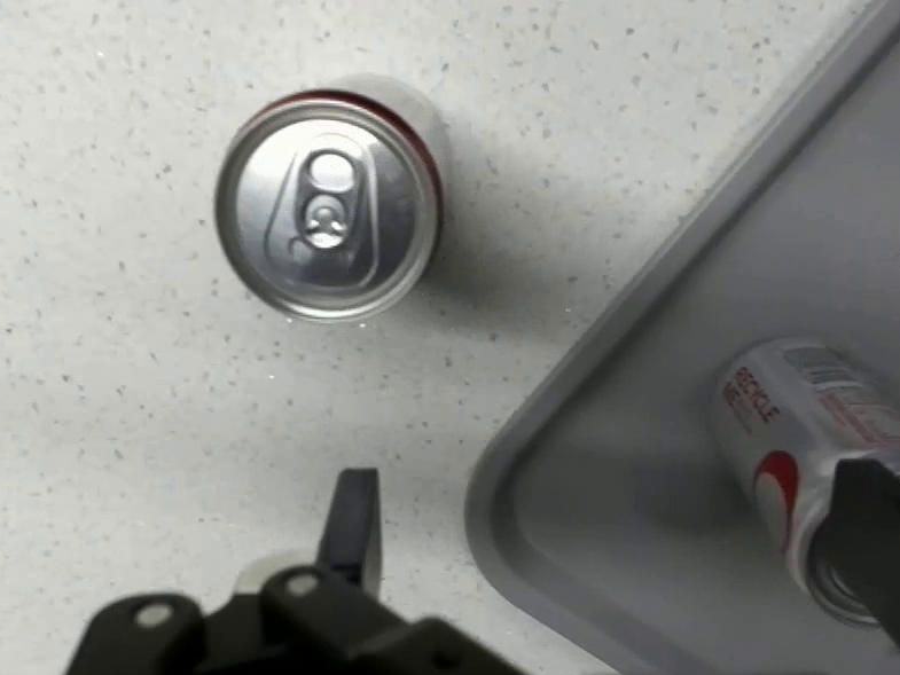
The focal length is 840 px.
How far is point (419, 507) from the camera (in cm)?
35.5
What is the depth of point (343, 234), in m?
0.20
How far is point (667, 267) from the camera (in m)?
0.29
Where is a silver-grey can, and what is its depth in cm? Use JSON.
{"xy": [330, 185], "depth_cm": 19.9}
